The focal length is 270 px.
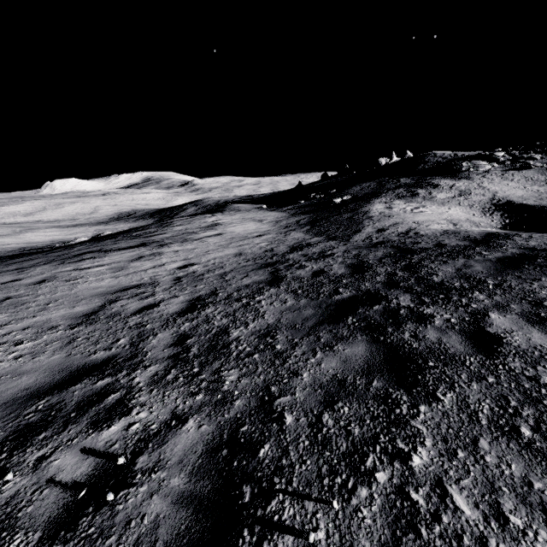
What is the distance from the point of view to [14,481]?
2.22 m

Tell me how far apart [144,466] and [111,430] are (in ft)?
2.07

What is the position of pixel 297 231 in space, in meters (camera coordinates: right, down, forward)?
(1.34, -2.34, 15.10)

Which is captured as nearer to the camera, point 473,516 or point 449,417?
point 473,516

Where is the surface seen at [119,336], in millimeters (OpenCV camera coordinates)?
(-2629, 1070, 4660)

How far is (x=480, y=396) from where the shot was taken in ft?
8.13

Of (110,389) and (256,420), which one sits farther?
(110,389)

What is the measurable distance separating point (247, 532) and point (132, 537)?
763 mm

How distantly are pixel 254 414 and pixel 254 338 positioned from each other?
5.09 ft

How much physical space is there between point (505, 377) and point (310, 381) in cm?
189

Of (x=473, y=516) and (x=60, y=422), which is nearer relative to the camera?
(x=473, y=516)

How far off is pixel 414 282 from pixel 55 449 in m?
5.84

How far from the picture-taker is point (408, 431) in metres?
2.23

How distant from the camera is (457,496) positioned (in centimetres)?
173

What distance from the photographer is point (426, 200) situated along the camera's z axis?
19375mm

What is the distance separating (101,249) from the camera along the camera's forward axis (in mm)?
12750

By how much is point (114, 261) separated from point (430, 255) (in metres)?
10.7

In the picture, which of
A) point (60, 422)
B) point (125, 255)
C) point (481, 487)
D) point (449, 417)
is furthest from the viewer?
point (125, 255)

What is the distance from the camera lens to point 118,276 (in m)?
8.52

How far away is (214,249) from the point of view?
39.1 ft

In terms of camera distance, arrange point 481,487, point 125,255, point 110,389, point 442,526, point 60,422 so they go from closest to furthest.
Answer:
point 442,526
point 481,487
point 60,422
point 110,389
point 125,255

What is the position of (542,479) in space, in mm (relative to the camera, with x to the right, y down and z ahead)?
(1729, 1322, 1759)

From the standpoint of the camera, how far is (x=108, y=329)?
497 cm
